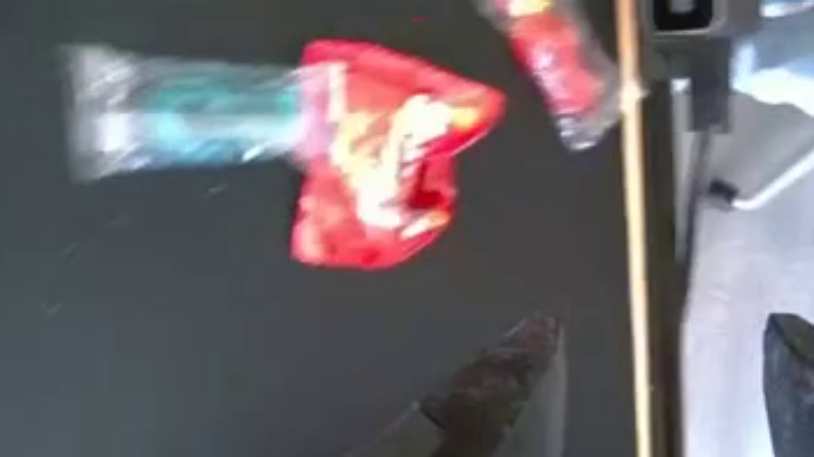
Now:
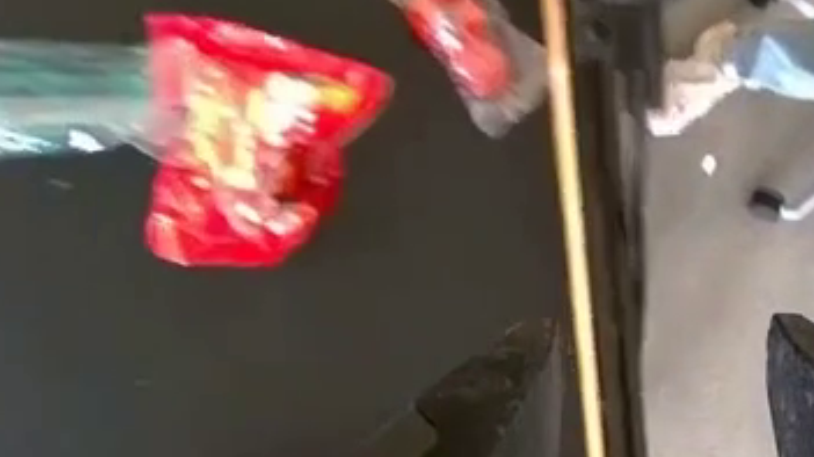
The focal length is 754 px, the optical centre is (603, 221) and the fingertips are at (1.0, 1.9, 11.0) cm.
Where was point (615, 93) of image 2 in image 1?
[677, 112]
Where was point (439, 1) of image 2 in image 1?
[541, 30]
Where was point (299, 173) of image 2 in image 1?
[419, 183]
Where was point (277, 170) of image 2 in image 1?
[406, 180]
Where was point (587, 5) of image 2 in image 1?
[662, 37]
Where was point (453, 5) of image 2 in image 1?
[553, 35]
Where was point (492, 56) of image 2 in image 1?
[582, 79]
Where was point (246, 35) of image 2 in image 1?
[389, 60]
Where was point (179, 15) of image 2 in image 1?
[335, 41]
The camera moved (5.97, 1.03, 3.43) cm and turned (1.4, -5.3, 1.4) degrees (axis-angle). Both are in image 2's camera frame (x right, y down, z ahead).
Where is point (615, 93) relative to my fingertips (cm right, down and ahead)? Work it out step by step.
Same point in image 1: (677, 112)
Lens distortion: small
Without the rotation = (677, 112) rotated by (-1.4, 5.3, -1.4) degrees = (745, 127)
Parallax in x = 745 - 615 = 130 px
Pixels from centre = 745 - 603 = 142 px
Depth = (focal length * move right - pixels from centre * move ahead) / parallax = (754 * 5.97 - 142 * 3.43) / 130 = (4501.38 - 487.06) / 130 = 4014.32 / 130 = 30.9 cm
Right of the camera = (x - centre x) * depth / focal length = (615 - 603) * 30.9 / 754 = 0.5 cm
Down from the camera = (y - centre y) * depth / focal length = (93 - 221) * 30.9 / 754 = -5.2 cm
From the fingertips = (right, down, depth) - fingertips = (0.5, -5.2, 30.9) - (1.0, 1.9, 11.0) = (-0.5, -7.1, 19.9) cm
If I closed now, would that point be between the fingertips? no
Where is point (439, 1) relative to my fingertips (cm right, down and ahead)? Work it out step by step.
Same point in image 1: (541, 30)
Lens distortion: small
Without the rotation = (541, 30) rotated by (-1.4, 5.3, -1.4) degrees = (607, 51)
Parallax in x = 607 - 439 = 168 px
Pixels from centre = 607 - 603 = 4 px
Depth = (focal length * move right - pixels from centre * move ahead) / parallax = (754 * 5.97 - 4 * 3.43) / 168 = (4501.38 - 13.72) / 168 = 4487.66 / 168 = 26.7 cm
Right of the camera = (x - centre x) * depth / focal length = (439 - 603) * 26.7 / 754 = -5.8 cm
Down from the camera = (y - centre y) * depth / focal length = (1 - 221) * 26.7 / 754 = -7.8 cm
From the fingertips = (right, down, depth) - fingertips = (-5.8, -7.8, 26.7) - (1.0, 1.9, 11.0) = (-6.8, -9.7, 15.7) cm
If I closed now, would that point be between the fingertips? no
